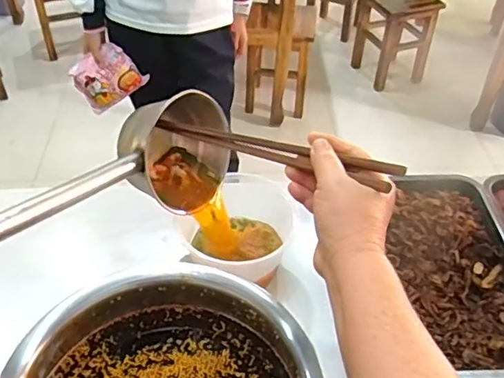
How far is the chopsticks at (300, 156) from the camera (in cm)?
53.4
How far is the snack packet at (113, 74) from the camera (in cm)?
138.1
